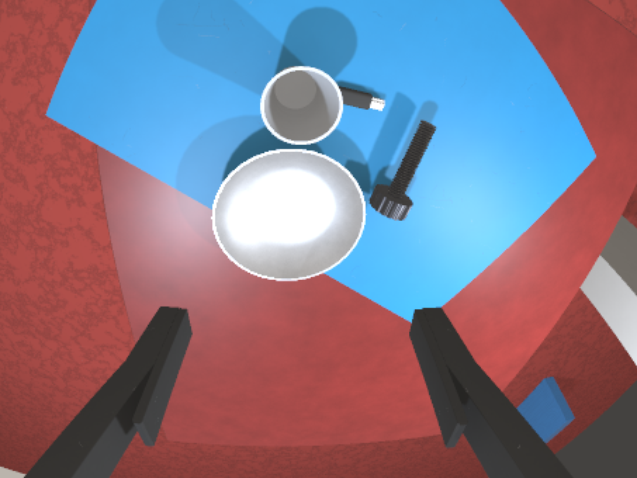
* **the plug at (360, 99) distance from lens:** 358 millimetres
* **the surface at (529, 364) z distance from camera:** 2185 millimetres
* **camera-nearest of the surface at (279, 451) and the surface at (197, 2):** the surface at (197, 2)
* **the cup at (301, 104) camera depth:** 362 millimetres
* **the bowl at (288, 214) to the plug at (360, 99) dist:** 159 millimetres
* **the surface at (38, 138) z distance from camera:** 978 millimetres
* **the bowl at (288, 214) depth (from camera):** 435 millimetres
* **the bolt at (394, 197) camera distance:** 406 millimetres
